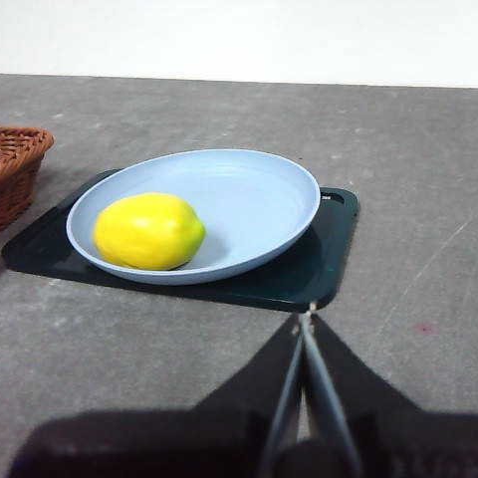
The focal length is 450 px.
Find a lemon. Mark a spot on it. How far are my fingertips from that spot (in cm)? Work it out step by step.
Where the fingertips would meet: at (307, 345), depth: about 12.3 cm
Lemon: at (152, 231), depth: about 29.7 cm
Ahead = object depth - fingertip depth = 29.7 - 12.3 = 17.4 cm
Right of the fingertips: about -10.0 cm
Down from the fingertips: about -3.4 cm
Total distance = sqrt(ahead^2 + right^2 + down^2) = sqrt(17.4^2 + (-10.0)^2 + (-3.4)^2) = 20.4 cm
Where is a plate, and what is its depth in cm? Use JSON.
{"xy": [254, 199], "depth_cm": 40.4}
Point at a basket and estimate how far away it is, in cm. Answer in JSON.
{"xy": [15, 176], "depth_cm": 37.9}
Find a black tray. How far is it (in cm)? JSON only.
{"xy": [303, 276], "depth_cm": 32.4}
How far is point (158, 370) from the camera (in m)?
0.265
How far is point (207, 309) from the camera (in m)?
0.307
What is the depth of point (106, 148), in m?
0.542
